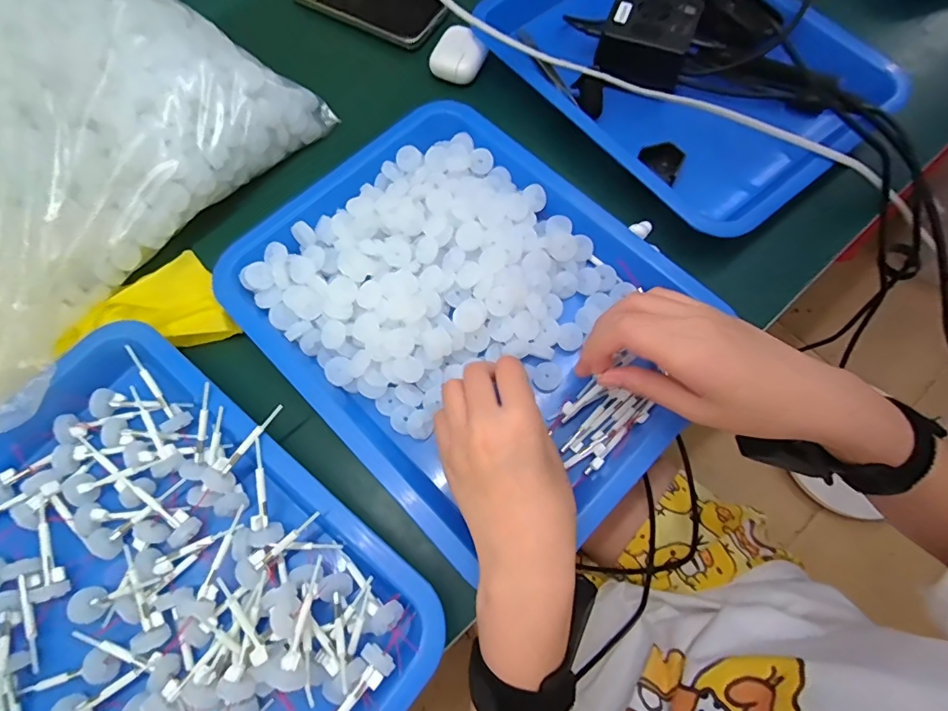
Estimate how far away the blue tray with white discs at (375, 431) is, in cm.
36.9
